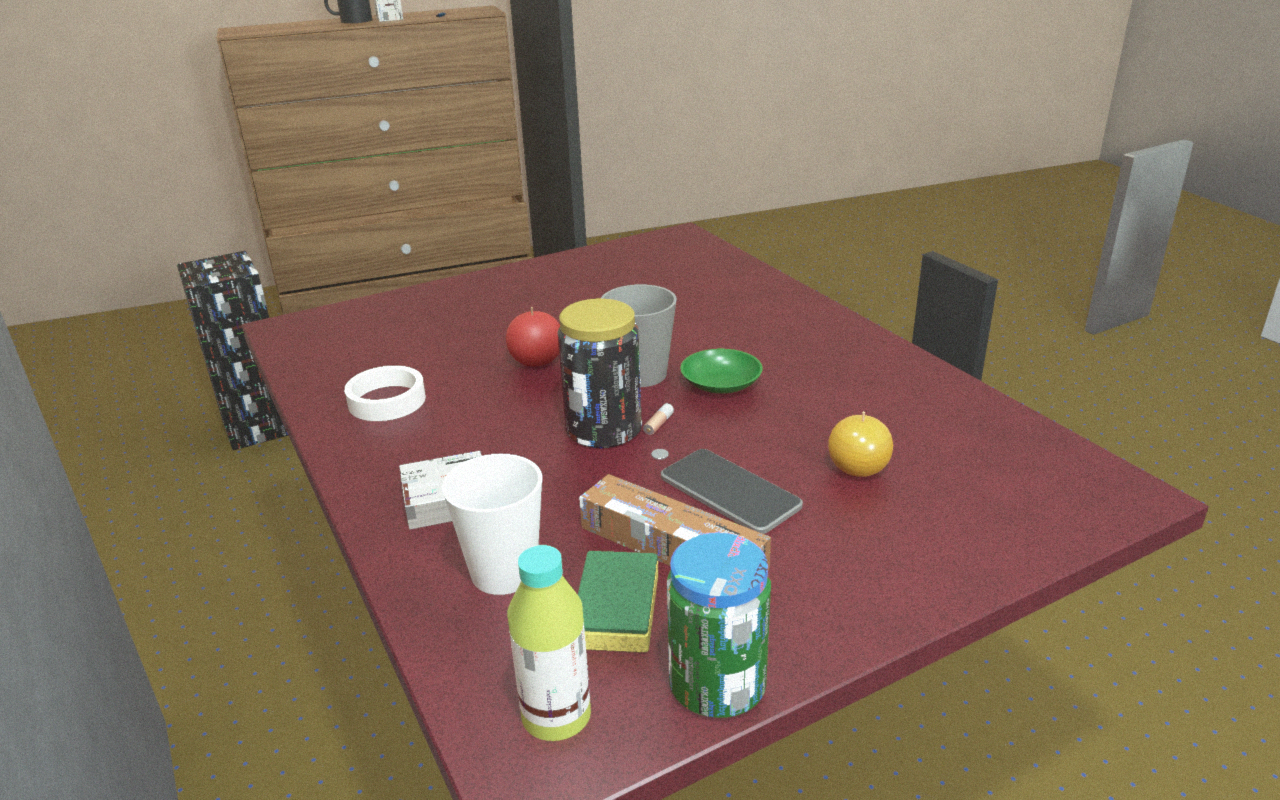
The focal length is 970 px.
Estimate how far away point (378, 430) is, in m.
1.114
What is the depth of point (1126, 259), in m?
2.626
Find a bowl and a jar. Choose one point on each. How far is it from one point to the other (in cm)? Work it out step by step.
Bowl: pixel (721, 370), depth ≈ 120.3 cm
Jar: pixel (600, 372), depth ≈ 101.1 cm
Difference in the image plane ≈ 14.3 cm
Depth difference = 120.3 − 101.1 = 19.2 cm
Total distance = √(difference in the image plane² + depth difference²) = √(14.3² + 19.2²) = 23.9 cm
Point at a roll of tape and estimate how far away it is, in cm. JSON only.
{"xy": [385, 405], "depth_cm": 112.3}
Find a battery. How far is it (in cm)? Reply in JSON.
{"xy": [658, 419], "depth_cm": 109.0}
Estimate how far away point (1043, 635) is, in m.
1.716
